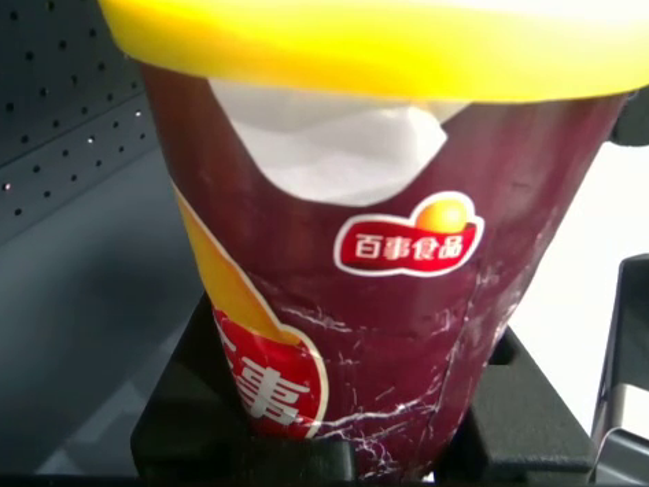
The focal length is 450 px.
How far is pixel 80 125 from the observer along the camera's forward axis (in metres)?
0.33

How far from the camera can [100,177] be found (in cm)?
36.6

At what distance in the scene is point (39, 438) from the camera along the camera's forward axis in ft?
0.73

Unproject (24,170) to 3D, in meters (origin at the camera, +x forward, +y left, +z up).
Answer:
(0.303, 0.211, 0.051)

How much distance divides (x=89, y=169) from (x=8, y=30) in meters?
0.12

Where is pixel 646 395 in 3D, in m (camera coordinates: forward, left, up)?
(0.419, -0.291, -0.138)

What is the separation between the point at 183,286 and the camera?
30.6 cm

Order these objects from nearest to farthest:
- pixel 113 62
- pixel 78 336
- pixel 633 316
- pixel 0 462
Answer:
1. pixel 0 462
2. pixel 78 336
3. pixel 113 62
4. pixel 633 316

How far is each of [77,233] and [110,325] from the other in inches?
3.58

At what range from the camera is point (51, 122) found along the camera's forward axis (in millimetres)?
308

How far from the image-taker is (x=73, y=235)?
323mm

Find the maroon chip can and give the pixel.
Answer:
[410,339]

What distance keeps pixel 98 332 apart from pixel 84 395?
0.04 metres

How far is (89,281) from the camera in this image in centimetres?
29.6

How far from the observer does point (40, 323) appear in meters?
0.27

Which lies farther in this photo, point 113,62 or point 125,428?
point 113,62

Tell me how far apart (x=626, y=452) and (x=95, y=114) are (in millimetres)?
510

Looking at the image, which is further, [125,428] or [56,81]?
[56,81]
